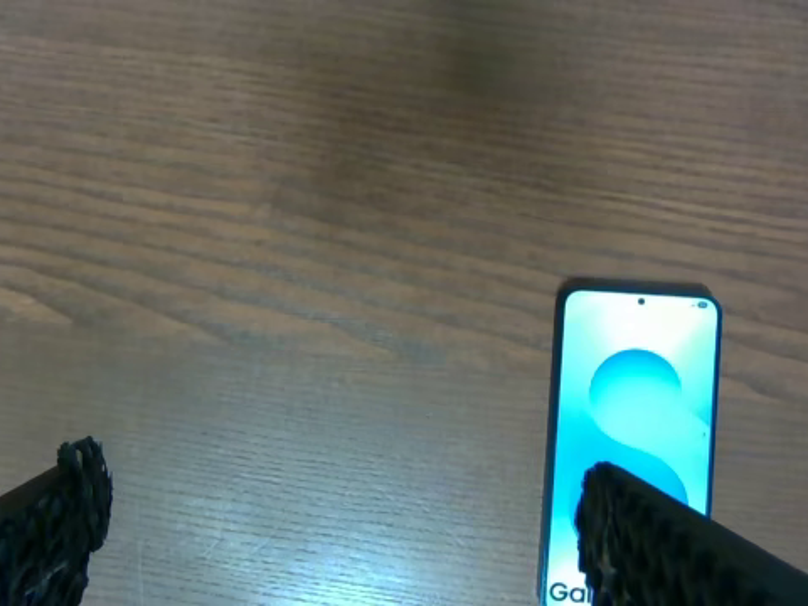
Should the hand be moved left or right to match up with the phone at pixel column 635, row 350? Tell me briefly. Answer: For the phone, it's right.
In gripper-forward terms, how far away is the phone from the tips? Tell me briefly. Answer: Around 15.1 centimetres to go.
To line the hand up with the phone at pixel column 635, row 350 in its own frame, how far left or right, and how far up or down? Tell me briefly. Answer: It's 13.9 centimetres right and 6.1 centimetres down.
